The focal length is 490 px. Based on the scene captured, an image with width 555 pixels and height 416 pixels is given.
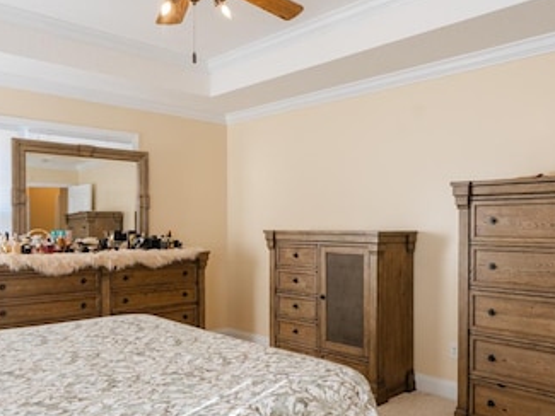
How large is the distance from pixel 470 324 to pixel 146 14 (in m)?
3.14

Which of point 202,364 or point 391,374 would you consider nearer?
point 202,364

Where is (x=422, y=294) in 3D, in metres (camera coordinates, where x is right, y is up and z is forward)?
(1.15, -0.68, 3.67)

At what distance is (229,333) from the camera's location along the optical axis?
5.42 meters

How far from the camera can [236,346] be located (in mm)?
2254

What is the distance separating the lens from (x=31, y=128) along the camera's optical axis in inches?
174

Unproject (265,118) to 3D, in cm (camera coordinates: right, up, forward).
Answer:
(-10, 91, 518)

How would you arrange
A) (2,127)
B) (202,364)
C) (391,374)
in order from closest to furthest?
(202,364), (391,374), (2,127)

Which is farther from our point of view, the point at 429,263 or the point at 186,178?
the point at 186,178

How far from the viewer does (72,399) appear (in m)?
1.64

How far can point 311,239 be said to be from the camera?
388cm

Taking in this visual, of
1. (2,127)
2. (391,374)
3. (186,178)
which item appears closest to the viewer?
(391,374)

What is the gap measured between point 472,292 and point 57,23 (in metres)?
3.58

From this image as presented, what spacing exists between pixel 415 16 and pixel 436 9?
0.49 feet

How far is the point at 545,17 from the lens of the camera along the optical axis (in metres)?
2.78

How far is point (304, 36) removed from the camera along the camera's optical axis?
12.7 ft

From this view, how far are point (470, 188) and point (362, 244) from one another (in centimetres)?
92

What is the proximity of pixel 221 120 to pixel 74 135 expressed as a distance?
1.53m

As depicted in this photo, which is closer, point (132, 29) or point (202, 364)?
point (202, 364)

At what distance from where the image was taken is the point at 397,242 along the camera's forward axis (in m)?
3.56

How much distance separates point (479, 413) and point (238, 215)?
11.1ft

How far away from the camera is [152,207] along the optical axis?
16.4ft

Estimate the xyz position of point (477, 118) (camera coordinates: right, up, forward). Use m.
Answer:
(1.45, 0.64, 3.42)
